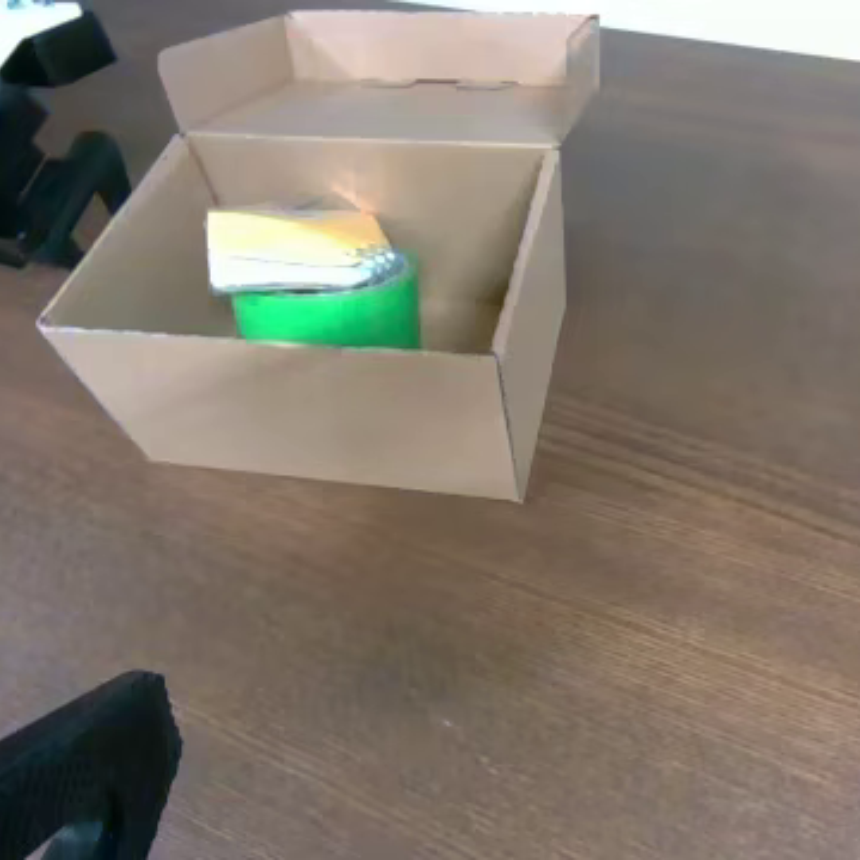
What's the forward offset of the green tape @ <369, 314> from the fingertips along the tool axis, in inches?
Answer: approx. 10.5 inches
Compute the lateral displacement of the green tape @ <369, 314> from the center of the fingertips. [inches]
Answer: left 3.2 inches
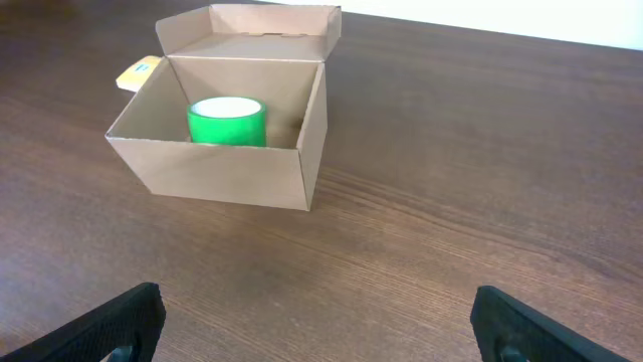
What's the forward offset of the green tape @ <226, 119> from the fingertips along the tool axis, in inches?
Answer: approx. 10.3 inches
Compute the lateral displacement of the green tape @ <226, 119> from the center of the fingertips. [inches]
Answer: left 3.8 inches
